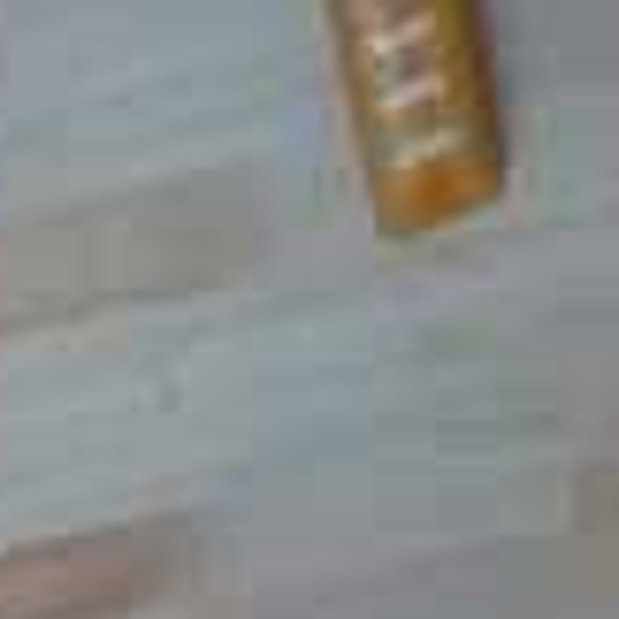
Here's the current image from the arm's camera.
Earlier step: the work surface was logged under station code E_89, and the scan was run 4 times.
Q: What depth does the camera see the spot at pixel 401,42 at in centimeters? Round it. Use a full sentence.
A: Seen from the camera, the spot at pixel 401,42 lies at a depth of 31 centimeters.
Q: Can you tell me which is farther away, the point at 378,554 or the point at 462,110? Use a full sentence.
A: Of the point at 378,554 and the point at 462,110, the camera is farther from the point at 378,554.
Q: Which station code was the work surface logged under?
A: The work surface was logged under station code E_89.
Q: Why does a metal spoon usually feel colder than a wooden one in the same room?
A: Metal conducts heat away from your hand faster than wood does, so it feels colder even at the same temperature.
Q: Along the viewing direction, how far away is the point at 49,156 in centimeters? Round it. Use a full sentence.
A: The estimated depth of the point at 49,156 from the camera is 35 centimeters.
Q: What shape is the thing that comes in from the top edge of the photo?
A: It is a long bar with fairly straight sides and a blunt, slightly slanted end.
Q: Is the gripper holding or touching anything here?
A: No clear grip or contact is visible.
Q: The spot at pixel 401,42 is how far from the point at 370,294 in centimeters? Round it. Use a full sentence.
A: A string stretched from the point at 370,294 to the spot at pixel 401,42 would measure 8 centimeters.
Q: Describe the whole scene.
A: A pale wooden surface made of joined strips fills most of the view, with a few darker brown patches and small marks. An orange-brown bar with three pale stripes comes in from the top, right of center. The rest of the surface is empty, and the image is rather blurry.
